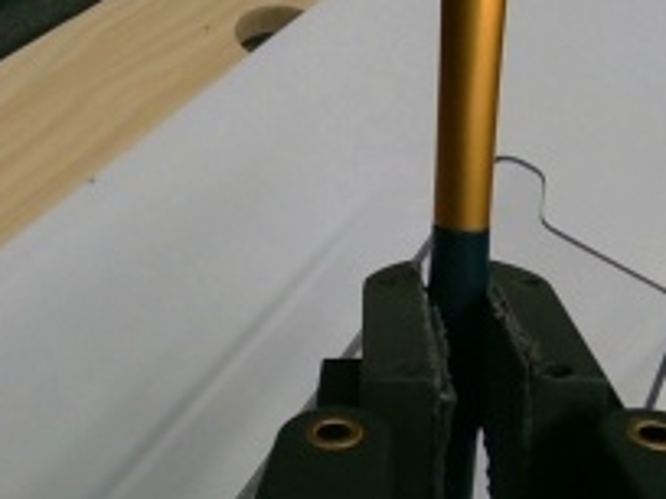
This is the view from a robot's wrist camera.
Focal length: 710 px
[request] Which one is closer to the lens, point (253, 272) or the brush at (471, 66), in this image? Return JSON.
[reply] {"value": "brush at (471, 66)"}
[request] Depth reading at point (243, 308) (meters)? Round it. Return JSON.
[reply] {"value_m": 0.26}
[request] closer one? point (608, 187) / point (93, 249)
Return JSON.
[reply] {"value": "point (93, 249)"}
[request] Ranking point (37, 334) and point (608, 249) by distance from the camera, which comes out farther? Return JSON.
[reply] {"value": "point (608, 249)"}
